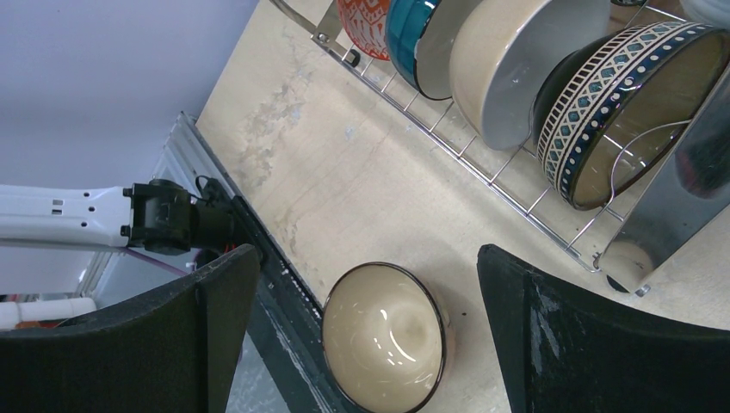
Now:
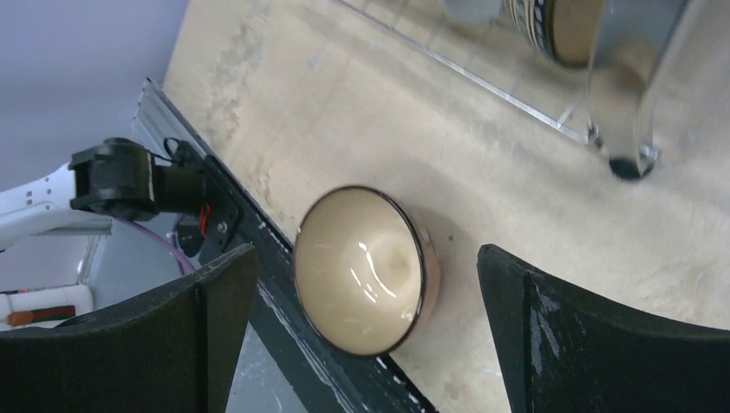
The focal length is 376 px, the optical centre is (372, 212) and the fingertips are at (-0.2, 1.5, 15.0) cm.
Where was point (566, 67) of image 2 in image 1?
[580, 209]
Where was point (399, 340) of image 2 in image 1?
[417, 406]
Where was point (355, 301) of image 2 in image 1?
[375, 362]
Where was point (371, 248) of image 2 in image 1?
[391, 313]
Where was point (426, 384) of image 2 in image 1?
out of view
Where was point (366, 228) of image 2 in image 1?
[389, 297]
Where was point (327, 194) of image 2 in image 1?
[361, 266]
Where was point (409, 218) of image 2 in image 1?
[431, 294]
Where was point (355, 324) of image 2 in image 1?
[374, 385]
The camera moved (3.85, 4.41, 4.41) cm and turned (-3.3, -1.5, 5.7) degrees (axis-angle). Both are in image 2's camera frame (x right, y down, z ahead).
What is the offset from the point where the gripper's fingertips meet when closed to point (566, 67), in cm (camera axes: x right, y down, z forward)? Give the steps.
In image 1: (580, 209)
Lens distortion: small
With the camera's turn undone = (580, 209) rotated by (3.3, 1.5, -5.7) degrees = (591, 166)
Disparity in y = 166 - 67 = 99 px
Pixels from centre = 166 - 212 = -46 px
Depth = (focal length * move down - pixels from centre * move ahead) / disparity = (376 * 4.41 - (-46) * 4.41) / 99 = (1658.16 - (-202.86)) / 99 = 1861.02 / 99 = 18.8 cm
Right of the camera ~ 9.9 cm
Down from the camera ~ -7.4 cm
Offset = (right, down, depth) - fingertips = (9.9, -7.4, 18.8) - (-0.2, 1.5, 15.0) = (10.1, -8.9, 3.8) cm
Between the fingers? no
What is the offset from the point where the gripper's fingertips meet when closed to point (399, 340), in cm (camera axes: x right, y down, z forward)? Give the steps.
In image 1: (417, 406)
Lens distortion: small
With the camera's turn undone = (417, 406) rotated by (3.3, 1.5, -5.7) degrees = (443, 374)
Disparity in x = 443 - 399 = 44 px
Pixels from centre = 443 - 372 = 71 px
Depth = (focal length * move right - pixels from centre * move ahead) / disparity = (376 * 3.85 - 71 * 4.41) / 44 = (1447.6 - 313.11) / 44 = 1134.49 / 44 = 25.8 cm
Right of the camera = (x - centre x) * depth / focal length = (399 - 372) * 25.8 / 376 = 1.9 cm
Down from the camera = (y - centre y) * depth / focal length = (340 - 212) * 25.8 / 376 = 8.8 cm
Offset = (right, down, depth) - fingertips = (1.9, 8.8, 25.8) - (-0.2, 1.5, 15.0) = (2.1, 7.3, 10.8) cm
Between the fingers? no
